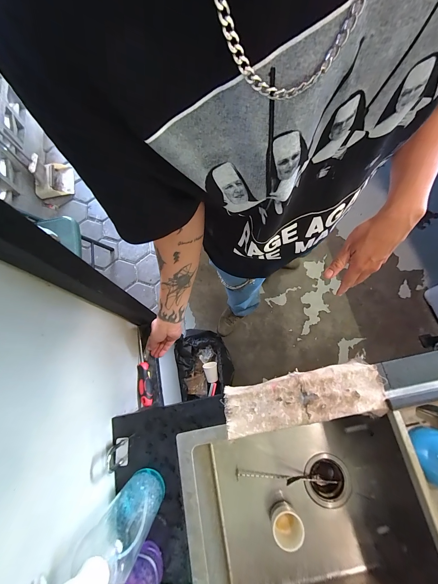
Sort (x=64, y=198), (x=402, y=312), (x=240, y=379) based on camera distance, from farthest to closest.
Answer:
(x=64, y=198) → (x=402, y=312) → (x=240, y=379)

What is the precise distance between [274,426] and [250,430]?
0.144ft

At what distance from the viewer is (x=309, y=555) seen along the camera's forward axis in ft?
1.71

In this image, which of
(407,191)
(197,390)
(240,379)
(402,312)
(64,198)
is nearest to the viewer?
(407,191)

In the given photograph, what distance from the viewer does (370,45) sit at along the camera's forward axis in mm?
150

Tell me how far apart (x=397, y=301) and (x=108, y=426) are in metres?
1.73

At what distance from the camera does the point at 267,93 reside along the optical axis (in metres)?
0.16

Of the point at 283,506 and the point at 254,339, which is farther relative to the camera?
the point at 254,339

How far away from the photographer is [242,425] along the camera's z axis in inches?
16.73

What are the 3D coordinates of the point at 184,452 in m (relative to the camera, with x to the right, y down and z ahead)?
(-0.060, 0.280, 0.414)

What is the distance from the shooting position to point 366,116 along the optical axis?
0.669 ft

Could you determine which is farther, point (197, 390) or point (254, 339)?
point (254, 339)

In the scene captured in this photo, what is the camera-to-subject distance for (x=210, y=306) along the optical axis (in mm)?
1451

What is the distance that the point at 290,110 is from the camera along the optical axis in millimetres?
166

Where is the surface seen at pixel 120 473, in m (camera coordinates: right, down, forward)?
(-0.168, 0.309, 0.405)

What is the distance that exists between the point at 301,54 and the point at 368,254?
0.33 meters

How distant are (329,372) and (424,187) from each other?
33.4cm

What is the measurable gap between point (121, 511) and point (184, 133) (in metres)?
0.50

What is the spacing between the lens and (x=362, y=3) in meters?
0.12

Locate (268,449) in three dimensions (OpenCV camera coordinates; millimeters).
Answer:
(135, 428, 646)

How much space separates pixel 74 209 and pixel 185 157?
6.574ft

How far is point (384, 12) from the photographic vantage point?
13.8cm
